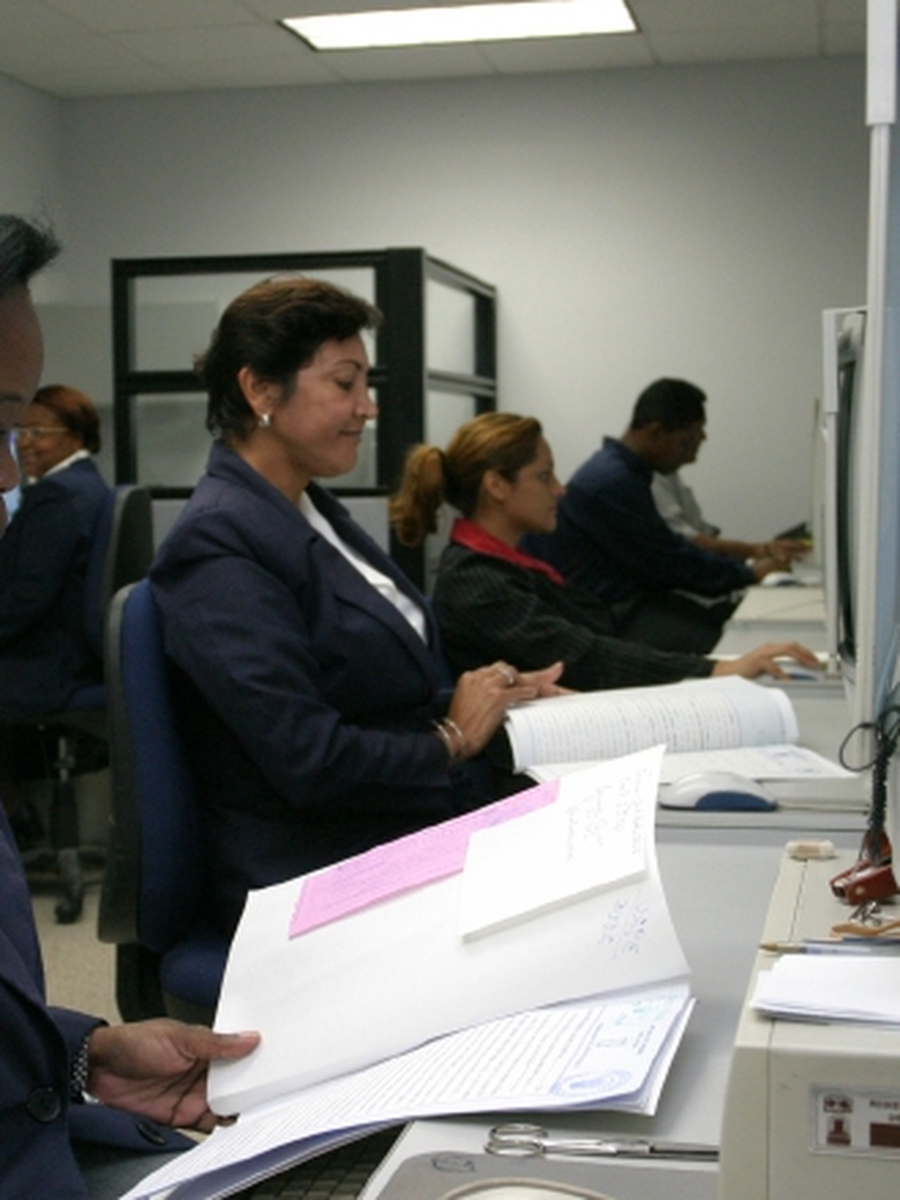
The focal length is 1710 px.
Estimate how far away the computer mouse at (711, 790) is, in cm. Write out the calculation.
Edge pixels: (659, 803), (776, 803)
True size ≈ 10.8 cm
Apparent size = 776 - 659 = 117 px
Distance from the camera = focal length × true size / apparent size = 1710 × 10.8 / 117 = 157.8 cm
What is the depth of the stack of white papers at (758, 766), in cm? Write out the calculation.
Edge pixels: (525, 770), (869, 790)
True size ≈ 33.2 cm
Apparent size = √((869 - 525)² + (790 - 770)²) = 345 px
Distance from the camera = focal length × true size / apparent size = 1710 × 33.2 / 345 = 164.6 cm
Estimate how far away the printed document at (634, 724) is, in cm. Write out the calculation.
Edge pixels: (506, 733), (793, 707)
True size ≈ 30.8 cm
Apparent size = √((793 - 506)² + (733 - 707)²) = 288 px
Distance from the camera = focal length × true size / apparent size = 1710 × 30.8 / 288 = 182.9 cm
